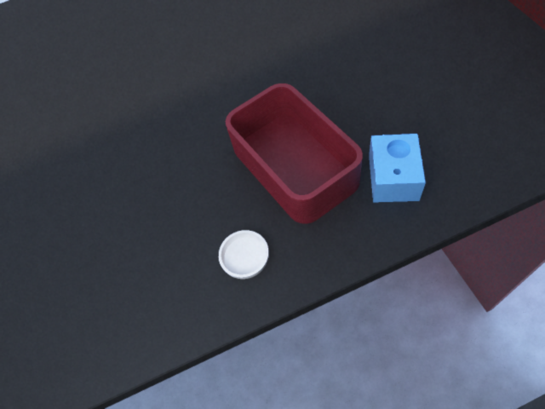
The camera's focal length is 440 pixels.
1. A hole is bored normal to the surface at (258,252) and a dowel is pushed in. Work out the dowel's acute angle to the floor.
90°
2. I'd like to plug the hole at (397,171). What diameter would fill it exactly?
1 cm
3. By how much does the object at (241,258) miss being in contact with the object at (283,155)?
6 cm
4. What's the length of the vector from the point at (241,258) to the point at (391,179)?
24 cm
